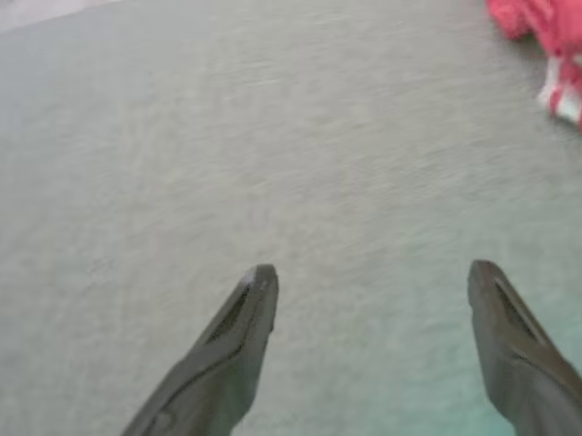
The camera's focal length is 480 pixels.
Query: Taking depth into account, what's the distance between the surface at <565, 165> and the surface at <73, 60>?
A. 0.283 m
B. 0.420 m
Result: A
Query: Estimate the distance between the camera and the surface at <313, 243>.
A. 0.703 m
B. 0.165 m
C. 0.341 m
Result: B
Query: Please determine how far apart the surface at <404, 5> and the surface at <313, 243> are.
A. 0.152 m
B. 0.605 m
C. 0.304 m
Result: A
Query: If I drew a straight line from the surface at <167, 92> to the surface at <192, 18>, how long would it be?
A. 0.044 m
B. 0.082 m
Result: B
Query: For this image, determine the depth of the surface at <404, 5>.
A. 0.515 m
B. 0.116 m
C. 0.245 m
D. 1.083 m
Result: C
Query: Which one is more in the foreground, the surface at <565, 165> or the surface at <192, 18>?
A. the surface at <565, 165>
B. the surface at <192, 18>
Result: A
Query: Along the viewing direction, how far away is the surface at <167, 92>?
A. 0.249 m
B. 0.061 m
C. 0.123 m
Result: A
